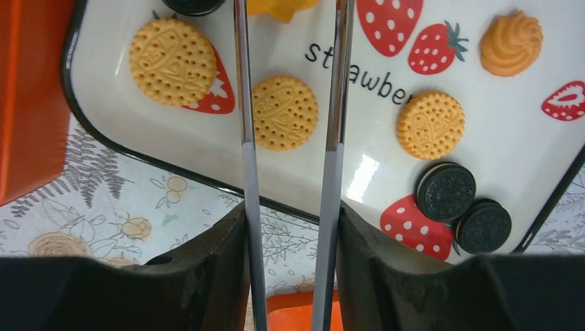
<question>Is your hand currently to the left of the swirl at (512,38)? True or false?</question>
<answer>True</answer>
<question>In this photo, with respect to the strawberry-print tray at (519,149), does the round cookie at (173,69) appear left or right?</question>
<answer>left</answer>
<question>In this photo, would you say the strawberry-print tray at (519,149) is down or up from the round cookie?</question>
<answer>down</answer>
